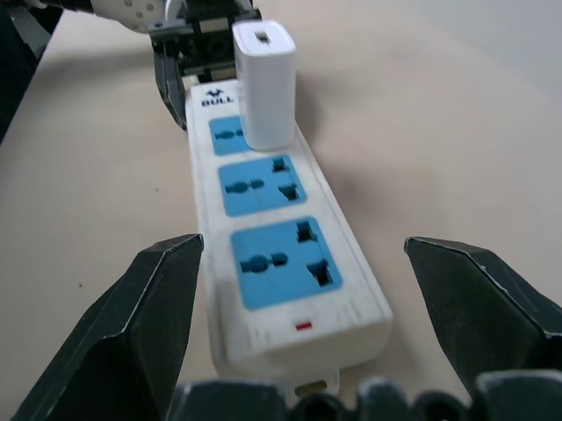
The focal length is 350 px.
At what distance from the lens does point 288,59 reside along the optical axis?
136mm

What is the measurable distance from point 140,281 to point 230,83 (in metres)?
0.166

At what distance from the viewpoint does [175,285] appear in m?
0.080

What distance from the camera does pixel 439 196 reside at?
0.613 feet

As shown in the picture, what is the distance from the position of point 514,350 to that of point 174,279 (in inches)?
2.74

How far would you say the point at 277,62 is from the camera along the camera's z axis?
0.444 ft

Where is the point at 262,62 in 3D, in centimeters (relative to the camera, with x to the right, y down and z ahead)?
(-0.5, -5.7, 13.4)

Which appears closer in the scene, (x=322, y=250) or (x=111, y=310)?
(x=111, y=310)

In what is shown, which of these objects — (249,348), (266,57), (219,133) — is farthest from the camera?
(219,133)

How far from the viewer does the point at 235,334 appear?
0.102 meters

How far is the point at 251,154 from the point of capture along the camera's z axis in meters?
0.162

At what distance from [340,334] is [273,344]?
0.066 feet

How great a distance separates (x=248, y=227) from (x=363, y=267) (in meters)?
0.044

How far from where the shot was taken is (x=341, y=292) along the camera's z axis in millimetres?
111

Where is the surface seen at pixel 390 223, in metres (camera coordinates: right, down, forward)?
(0.059, 0.007, 0.176)

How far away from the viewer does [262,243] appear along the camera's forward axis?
0.126m

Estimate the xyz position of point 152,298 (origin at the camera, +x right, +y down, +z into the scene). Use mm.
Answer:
(-23, 17, 66)

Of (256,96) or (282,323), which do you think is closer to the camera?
(282,323)

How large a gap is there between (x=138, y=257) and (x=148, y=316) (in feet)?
0.057

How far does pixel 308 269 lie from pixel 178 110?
145mm

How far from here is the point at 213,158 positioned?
16.2cm

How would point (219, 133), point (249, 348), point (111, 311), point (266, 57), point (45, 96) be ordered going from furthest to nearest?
1. point (45, 96)
2. point (219, 133)
3. point (266, 57)
4. point (249, 348)
5. point (111, 311)
